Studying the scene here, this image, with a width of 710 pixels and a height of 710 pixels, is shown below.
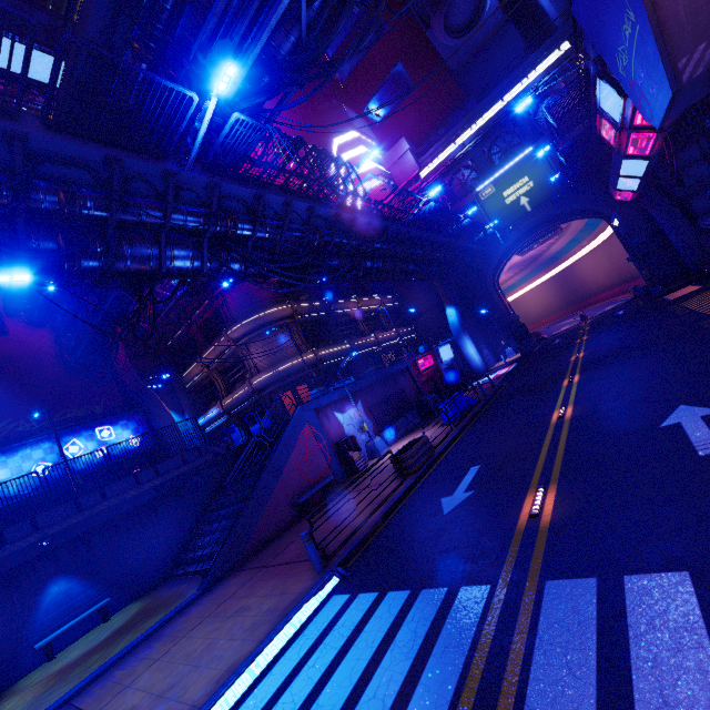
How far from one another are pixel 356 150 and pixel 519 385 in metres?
40.8

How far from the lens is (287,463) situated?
55.8ft

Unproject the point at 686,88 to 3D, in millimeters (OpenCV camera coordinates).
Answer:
(10093, -8132, 10820)

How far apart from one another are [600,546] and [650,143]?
912 inches

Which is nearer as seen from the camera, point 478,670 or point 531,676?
point 531,676

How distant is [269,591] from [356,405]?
13884 millimetres

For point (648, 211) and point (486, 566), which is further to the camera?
point (648, 211)

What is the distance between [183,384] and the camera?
34.9 meters

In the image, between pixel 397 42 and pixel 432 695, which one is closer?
pixel 432 695

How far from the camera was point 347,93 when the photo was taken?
57.1 meters

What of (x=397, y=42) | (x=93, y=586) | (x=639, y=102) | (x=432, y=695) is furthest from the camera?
(x=397, y=42)

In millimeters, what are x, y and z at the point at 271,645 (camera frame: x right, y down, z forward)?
(-1674, 5797, 7094)

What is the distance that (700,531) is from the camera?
485cm

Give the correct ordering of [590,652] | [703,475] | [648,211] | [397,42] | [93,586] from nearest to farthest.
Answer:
1. [590,652]
2. [703,475]
3. [93,586]
4. [648,211]
5. [397,42]

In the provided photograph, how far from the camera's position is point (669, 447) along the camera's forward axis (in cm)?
720

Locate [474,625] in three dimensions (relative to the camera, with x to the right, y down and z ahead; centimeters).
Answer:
(176, 398, 523)

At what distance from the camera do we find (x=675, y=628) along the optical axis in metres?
3.81

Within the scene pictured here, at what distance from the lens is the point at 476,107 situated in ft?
138

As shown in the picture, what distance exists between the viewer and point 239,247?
46.1 feet

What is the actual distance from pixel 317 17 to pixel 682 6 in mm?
9826

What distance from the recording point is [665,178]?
30391 mm

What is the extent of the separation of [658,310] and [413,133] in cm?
4282

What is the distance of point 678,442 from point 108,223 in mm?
14931
